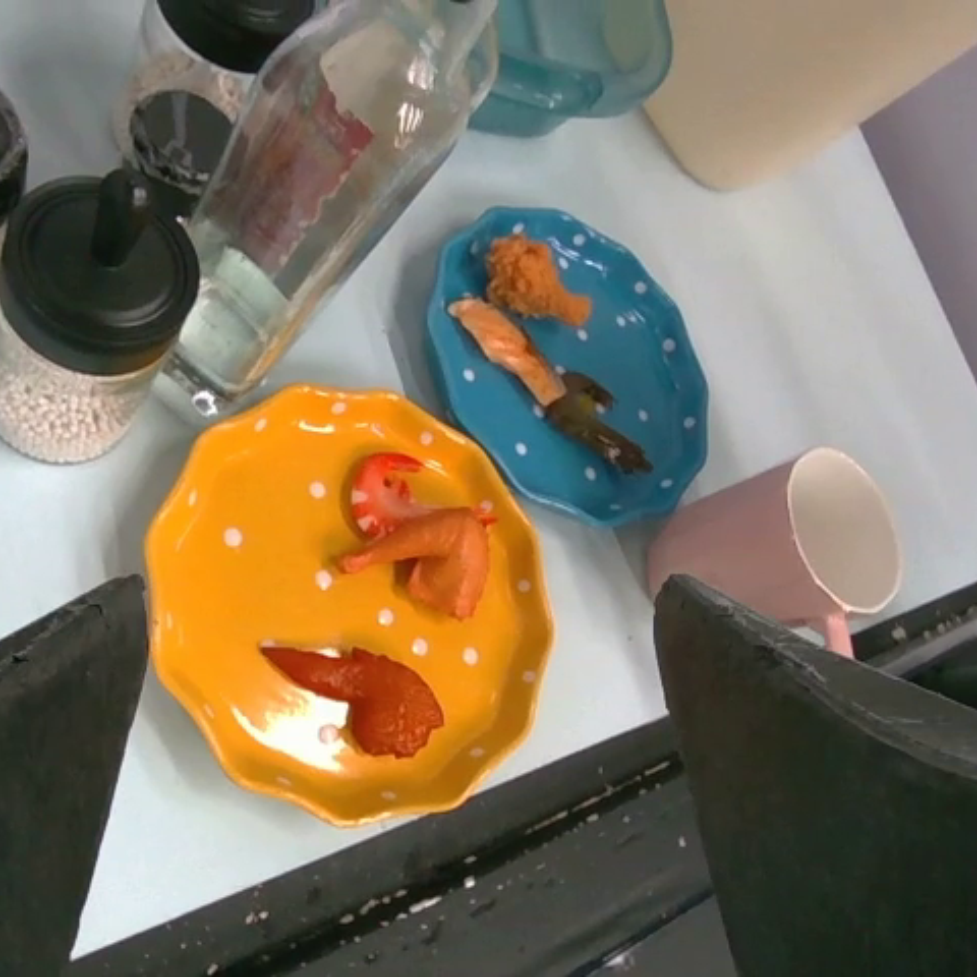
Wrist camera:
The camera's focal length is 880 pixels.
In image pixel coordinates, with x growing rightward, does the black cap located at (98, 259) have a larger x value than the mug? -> No
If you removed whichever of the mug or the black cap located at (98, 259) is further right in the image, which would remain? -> The black cap
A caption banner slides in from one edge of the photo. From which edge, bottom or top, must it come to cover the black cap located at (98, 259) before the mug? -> Top
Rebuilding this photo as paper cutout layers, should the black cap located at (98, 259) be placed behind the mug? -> No
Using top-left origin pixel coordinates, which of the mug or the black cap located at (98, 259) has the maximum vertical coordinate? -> The mug
